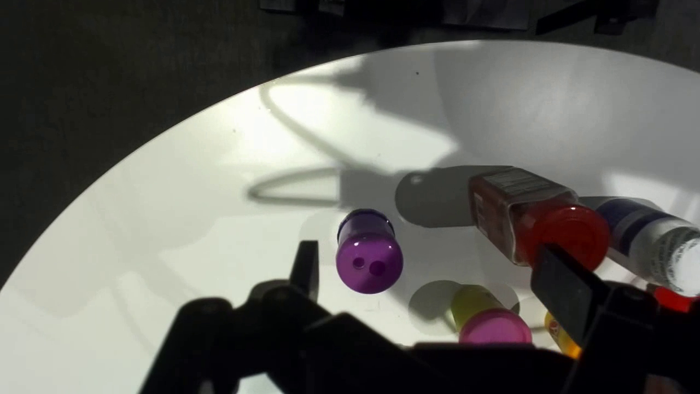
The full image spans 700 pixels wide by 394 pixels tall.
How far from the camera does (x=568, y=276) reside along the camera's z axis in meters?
0.134

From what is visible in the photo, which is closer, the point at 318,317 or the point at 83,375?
the point at 318,317

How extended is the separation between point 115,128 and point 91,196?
3.342 feet

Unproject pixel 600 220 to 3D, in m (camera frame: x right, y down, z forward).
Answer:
(0.127, 0.011, 0.205)

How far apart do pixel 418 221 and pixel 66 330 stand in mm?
314

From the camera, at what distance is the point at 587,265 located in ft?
0.695

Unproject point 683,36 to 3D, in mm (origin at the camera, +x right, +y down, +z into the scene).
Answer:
(833, -409, 1008)

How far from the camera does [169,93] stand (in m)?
1.160

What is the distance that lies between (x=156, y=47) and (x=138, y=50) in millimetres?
54

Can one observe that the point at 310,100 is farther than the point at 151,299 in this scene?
No

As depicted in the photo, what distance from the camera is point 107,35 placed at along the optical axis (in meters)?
1.123

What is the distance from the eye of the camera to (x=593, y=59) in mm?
285

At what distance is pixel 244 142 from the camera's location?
30.2 cm

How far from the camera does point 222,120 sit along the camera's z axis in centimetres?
29.9

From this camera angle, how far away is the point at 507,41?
0.283 m

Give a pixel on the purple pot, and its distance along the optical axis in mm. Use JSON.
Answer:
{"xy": [368, 256], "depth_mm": 250}

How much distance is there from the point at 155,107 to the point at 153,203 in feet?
3.241

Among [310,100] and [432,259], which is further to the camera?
[432,259]
